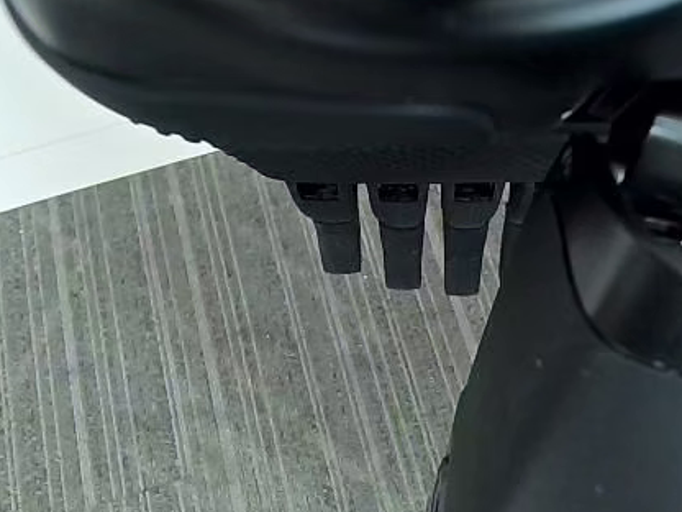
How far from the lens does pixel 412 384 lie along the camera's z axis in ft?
1.877

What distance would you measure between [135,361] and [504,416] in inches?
24.95

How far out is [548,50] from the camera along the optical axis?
0.159 ft

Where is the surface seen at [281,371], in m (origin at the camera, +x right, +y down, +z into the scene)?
(-0.068, 0.136, 0.605)

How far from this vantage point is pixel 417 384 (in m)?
0.571

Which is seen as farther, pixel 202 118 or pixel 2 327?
pixel 2 327

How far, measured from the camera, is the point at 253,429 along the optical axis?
591 mm

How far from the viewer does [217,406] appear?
60.6 cm

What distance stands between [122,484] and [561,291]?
649 millimetres

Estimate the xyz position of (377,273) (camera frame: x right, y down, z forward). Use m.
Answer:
(0.046, 0.021, 0.619)

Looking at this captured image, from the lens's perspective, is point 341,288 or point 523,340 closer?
point 523,340

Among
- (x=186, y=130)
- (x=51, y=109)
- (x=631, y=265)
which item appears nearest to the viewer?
(x=631, y=265)

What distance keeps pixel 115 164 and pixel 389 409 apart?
18.25 inches

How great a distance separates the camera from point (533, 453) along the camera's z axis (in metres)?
0.065

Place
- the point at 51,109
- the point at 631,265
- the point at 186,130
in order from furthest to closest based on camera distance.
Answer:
1. the point at 51,109
2. the point at 186,130
3. the point at 631,265

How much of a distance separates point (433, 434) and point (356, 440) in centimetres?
8.8

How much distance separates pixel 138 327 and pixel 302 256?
0.686ft

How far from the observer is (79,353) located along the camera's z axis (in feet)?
2.145

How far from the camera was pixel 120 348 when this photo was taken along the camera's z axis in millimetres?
647

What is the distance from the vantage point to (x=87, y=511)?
23.45 inches

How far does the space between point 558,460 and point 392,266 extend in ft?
0.310

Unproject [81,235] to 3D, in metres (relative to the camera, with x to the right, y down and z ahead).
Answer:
(-0.320, -0.025, 0.702)

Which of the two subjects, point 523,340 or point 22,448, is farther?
point 22,448
